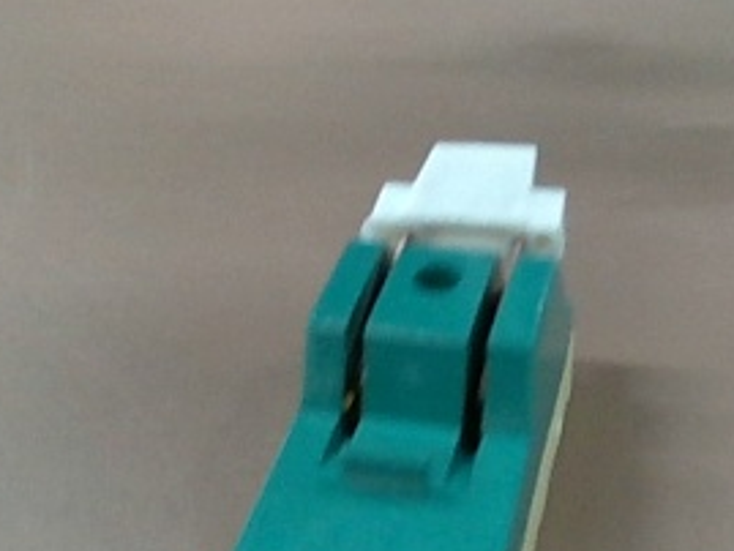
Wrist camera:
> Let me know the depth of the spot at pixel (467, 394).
182 millimeters
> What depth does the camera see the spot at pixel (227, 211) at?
316 millimeters
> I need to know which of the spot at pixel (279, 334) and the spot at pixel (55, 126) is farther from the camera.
the spot at pixel (55, 126)
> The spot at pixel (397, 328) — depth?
182 millimeters
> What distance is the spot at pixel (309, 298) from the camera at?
277 millimeters
